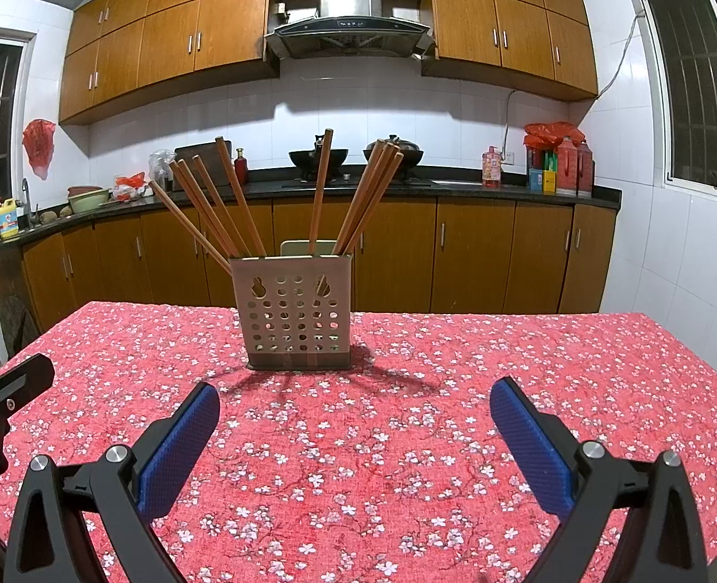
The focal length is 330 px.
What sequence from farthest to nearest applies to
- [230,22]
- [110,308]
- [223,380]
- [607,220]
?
[607,220], [230,22], [110,308], [223,380]

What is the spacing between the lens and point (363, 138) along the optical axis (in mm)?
1844

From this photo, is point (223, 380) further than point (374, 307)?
No

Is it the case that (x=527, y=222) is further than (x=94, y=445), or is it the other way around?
(x=527, y=222)

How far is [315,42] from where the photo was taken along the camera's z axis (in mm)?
1387

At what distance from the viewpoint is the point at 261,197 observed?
4.640 ft

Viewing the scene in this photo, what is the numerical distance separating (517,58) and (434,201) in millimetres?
1055

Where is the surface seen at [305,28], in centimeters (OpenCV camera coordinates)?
(-26.2, -131.9, 122.7)

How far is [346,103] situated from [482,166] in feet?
3.121

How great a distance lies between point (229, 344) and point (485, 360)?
0.352m

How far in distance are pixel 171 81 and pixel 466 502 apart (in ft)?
7.144

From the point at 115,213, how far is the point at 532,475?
197.3 cm

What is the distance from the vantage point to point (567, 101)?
167.4 cm

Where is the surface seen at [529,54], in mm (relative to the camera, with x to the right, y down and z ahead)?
(991, -1359, 1312)

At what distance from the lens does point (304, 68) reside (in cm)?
167.4

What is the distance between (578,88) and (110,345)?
2.404 meters

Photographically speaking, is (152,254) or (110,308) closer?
(110,308)

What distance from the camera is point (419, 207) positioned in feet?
4.765

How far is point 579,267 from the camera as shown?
1563mm

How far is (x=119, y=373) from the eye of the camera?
0.342 m

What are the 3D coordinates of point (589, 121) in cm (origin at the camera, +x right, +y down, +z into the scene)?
(153.9, -111.8, 153.6)

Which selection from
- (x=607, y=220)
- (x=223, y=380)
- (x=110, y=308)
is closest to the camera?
(x=223, y=380)

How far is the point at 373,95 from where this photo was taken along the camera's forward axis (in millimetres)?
1748
